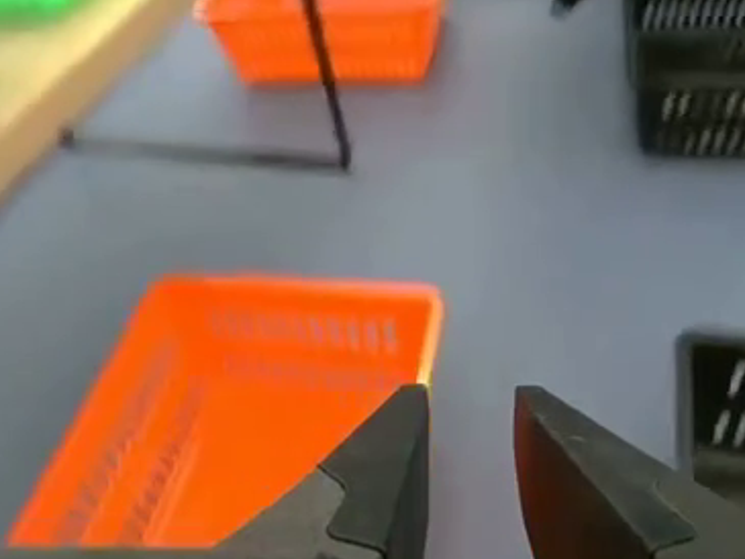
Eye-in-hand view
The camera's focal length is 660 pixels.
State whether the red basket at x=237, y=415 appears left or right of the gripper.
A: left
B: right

A

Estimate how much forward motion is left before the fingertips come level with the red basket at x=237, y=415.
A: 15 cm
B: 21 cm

A

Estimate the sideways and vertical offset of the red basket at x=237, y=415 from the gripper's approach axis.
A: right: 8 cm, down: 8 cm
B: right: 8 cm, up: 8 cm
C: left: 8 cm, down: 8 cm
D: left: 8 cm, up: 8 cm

C

